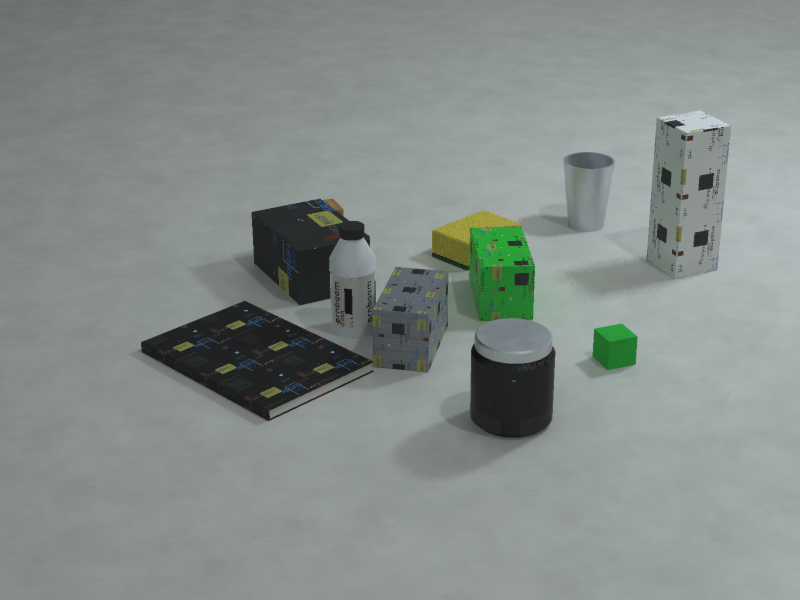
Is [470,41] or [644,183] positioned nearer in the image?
[644,183]

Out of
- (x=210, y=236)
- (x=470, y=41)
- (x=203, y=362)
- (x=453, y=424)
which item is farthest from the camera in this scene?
(x=470, y=41)

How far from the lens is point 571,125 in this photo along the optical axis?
2492 mm

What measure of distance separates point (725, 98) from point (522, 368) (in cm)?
125.5

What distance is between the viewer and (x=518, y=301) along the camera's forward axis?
1.813 meters

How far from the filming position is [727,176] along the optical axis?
7.445 ft

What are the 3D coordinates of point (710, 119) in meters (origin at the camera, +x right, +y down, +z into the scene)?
(0.398, -0.231, 1.889)

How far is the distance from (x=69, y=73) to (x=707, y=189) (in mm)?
1381

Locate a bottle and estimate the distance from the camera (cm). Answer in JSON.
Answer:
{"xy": [352, 283], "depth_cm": 174.9}

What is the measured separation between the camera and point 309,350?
1.726m

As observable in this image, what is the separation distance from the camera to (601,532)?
141.1 centimetres

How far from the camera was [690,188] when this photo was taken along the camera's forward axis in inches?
74.06

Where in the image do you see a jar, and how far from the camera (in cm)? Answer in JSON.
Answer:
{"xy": [512, 377], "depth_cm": 153.2}

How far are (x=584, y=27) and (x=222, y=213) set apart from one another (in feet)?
3.920

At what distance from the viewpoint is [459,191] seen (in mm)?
2219

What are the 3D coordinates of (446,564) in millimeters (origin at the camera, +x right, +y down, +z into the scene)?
(43, 245, 1366)

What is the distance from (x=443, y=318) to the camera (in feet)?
5.818

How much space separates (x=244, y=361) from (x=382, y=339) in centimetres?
16.1

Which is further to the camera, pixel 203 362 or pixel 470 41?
pixel 470 41
